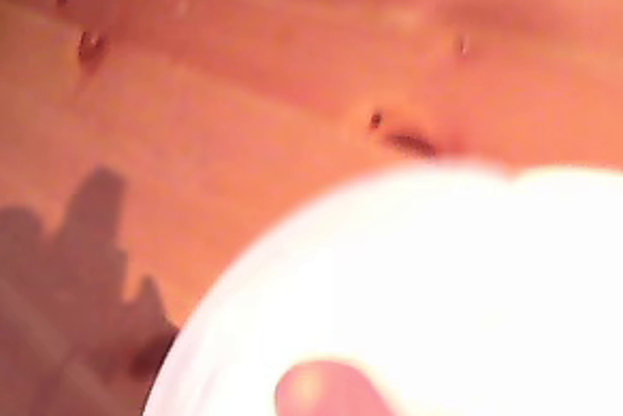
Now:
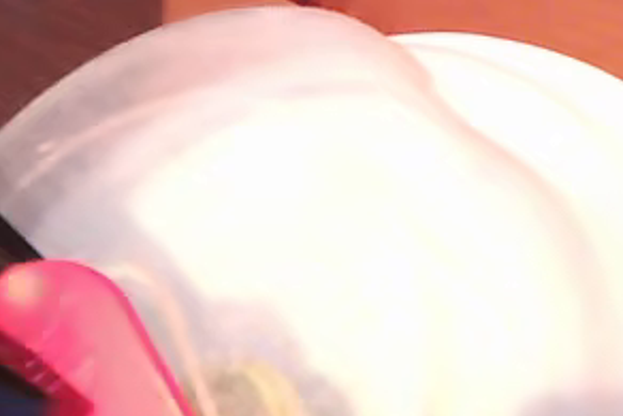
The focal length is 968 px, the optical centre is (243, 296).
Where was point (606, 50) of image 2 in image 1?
out of view
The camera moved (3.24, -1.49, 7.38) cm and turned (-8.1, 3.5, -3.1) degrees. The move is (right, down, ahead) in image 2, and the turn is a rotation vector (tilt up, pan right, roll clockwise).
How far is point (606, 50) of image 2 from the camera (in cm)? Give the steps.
In image 1: out of view, so can't triangulate
Depth by eye ≈ 21.1 cm
